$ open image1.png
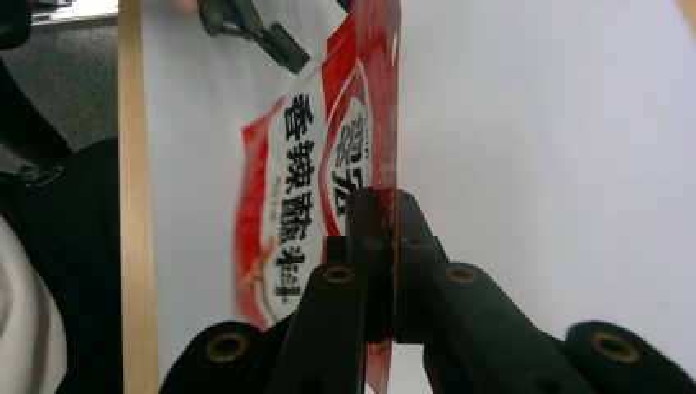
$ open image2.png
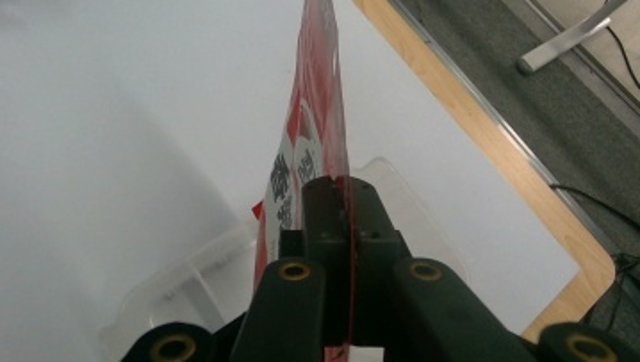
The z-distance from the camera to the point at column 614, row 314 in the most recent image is one hundred fifteen centimetres.
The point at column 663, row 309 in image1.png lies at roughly twenty-eight centimetres from the camera.
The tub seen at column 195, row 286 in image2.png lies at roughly thirty-three centimetres from the camera.
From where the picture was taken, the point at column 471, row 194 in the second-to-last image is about twenty-nine centimetres away.
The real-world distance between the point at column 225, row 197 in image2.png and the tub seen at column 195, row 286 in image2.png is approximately nine centimetres.
